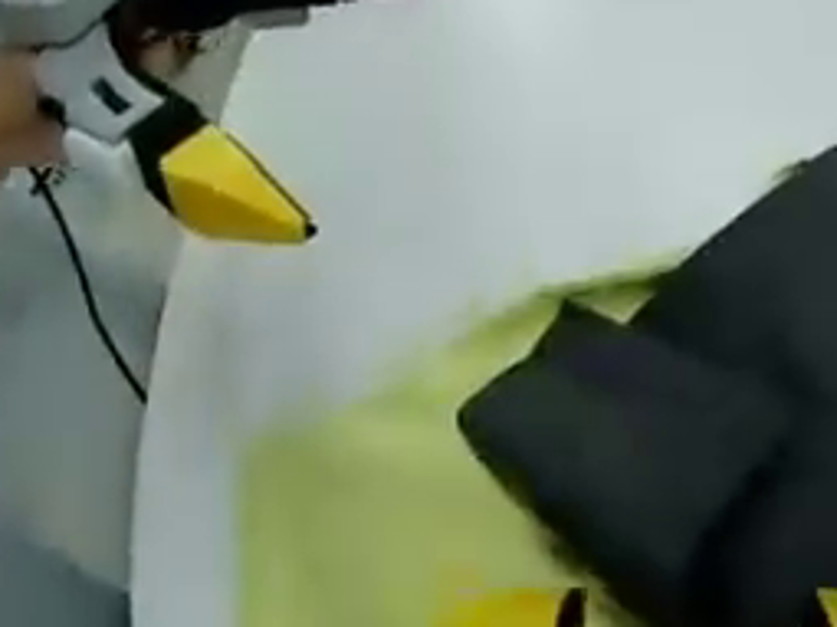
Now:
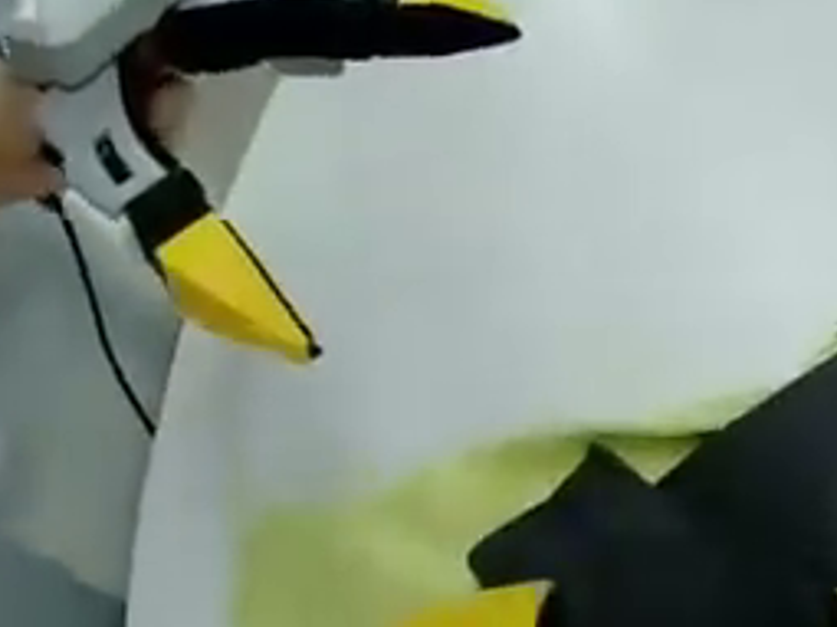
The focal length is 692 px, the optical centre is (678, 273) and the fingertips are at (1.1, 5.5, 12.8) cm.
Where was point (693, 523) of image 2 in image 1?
[663, 350]
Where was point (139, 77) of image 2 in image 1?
[124, 36]
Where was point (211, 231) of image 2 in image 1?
[210, 140]
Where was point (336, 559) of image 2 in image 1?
[334, 465]
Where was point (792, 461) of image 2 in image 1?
[747, 276]
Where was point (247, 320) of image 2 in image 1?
[244, 207]
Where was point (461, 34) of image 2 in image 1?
out of view
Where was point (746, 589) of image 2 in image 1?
[717, 402]
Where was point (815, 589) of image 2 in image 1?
[779, 401]
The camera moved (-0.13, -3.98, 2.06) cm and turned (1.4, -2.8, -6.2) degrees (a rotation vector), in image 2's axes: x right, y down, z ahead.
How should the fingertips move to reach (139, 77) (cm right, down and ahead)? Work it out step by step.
In image 1: (124, 36)
Lens distortion: too large to triangulate
Depth ≈ 17.9 cm
Right of the camera ≈ -18.7 cm
Down from the camera ≈ -6.9 cm
Offset = (right, down, depth) − fingertips = (-18.7, -6.9, 17.9) − (1.1, 5.5, 12.8) = (-19.8, -12.4, 5.1) cm
If I closed now, would that point be between the fingertips? no
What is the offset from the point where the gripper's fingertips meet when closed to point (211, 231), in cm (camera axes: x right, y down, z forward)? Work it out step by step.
In image 1: (210, 140)
Lens distortion: too large to triangulate
Depth ≈ 15.5 cm
Right of the camera ≈ -12.6 cm
Down from the camera ≈ -1.1 cm
Offset = (right, down, depth) − fingertips = (-12.6, -1.1, 15.5) − (1.1, 5.5, 12.8) = (-13.7, -6.6, 2.7) cm
If I closed now, would that point be between the fingertips? no
